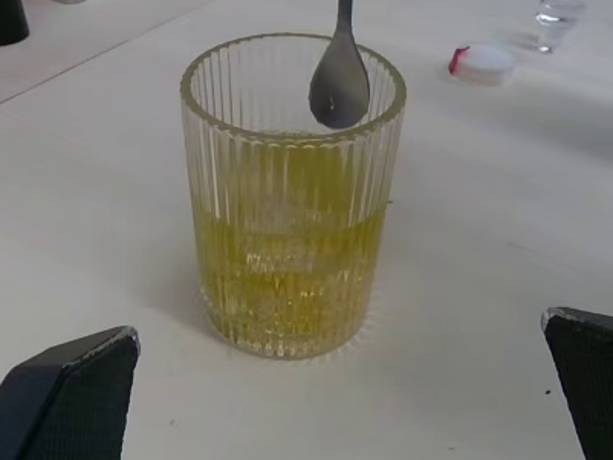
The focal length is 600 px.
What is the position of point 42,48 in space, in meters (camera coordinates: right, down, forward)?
(-0.177, -0.121, 0.402)

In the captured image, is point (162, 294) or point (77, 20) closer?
point (162, 294)

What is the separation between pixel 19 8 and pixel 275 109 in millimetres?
271

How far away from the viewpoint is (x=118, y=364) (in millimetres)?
89

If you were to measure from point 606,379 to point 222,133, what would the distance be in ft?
0.384

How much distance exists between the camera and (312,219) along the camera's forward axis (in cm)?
18.6

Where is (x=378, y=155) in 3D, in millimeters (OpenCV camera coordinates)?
(21, -22, 184)

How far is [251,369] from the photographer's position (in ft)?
0.716

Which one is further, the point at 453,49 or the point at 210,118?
the point at 453,49

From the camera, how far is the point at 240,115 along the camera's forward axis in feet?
0.705

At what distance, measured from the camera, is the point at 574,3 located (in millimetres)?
421

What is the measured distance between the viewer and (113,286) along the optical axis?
24.4 centimetres

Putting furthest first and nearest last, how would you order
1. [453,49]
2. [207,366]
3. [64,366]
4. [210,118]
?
1. [453,49]
2. [207,366]
3. [210,118]
4. [64,366]

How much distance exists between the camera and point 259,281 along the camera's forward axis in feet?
0.657

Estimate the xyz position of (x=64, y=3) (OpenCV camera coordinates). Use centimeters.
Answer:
(-18.1, -16.9, 45.3)

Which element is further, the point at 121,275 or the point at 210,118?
the point at 121,275

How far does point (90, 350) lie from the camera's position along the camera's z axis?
0.270ft

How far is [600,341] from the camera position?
85mm

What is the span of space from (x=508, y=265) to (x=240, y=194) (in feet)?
0.457

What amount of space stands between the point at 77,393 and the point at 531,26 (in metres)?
0.455

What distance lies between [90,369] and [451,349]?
0.176m

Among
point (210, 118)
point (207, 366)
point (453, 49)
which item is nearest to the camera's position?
point (210, 118)

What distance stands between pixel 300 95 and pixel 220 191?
0.058 meters
